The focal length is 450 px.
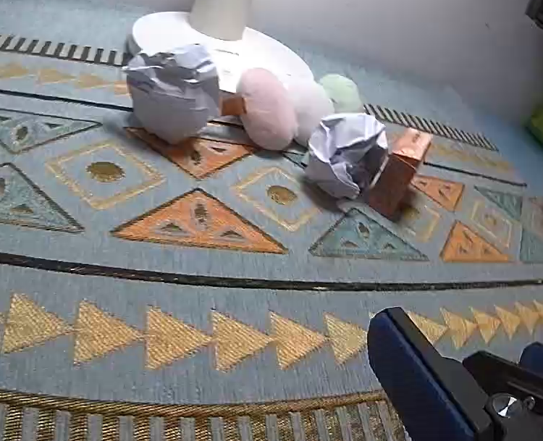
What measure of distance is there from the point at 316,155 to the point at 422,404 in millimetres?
182

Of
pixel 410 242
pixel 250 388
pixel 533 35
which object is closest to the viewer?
pixel 250 388

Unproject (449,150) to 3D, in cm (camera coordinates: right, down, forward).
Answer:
(17.6, -6.3, 40.8)

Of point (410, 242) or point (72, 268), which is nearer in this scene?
point (72, 268)

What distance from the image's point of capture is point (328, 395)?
6.70 inches

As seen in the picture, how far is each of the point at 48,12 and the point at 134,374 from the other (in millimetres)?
332

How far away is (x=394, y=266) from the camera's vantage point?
0.246 meters

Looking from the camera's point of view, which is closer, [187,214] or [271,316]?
[271,316]

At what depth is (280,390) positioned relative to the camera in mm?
164

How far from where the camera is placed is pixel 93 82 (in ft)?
0.876

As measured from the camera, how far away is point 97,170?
0.210 m

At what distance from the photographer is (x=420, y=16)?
46.4 centimetres

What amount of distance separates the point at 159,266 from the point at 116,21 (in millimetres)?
274

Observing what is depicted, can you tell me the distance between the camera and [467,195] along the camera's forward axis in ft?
1.153

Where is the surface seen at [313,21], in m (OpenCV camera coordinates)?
(0.052, -0.209, 0.441)

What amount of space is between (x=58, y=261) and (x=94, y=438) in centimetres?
7.5

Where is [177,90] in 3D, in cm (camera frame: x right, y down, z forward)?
(-4.8, -6.8, 22.1)

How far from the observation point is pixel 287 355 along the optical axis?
17.7cm

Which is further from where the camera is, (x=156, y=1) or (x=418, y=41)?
(x=418, y=41)

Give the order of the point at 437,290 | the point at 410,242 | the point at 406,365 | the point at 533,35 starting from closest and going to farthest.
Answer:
1. the point at 406,365
2. the point at 437,290
3. the point at 410,242
4. the point at 533,35

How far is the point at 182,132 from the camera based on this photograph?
239mm

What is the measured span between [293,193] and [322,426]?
0.138 metres

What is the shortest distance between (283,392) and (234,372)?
0.021m
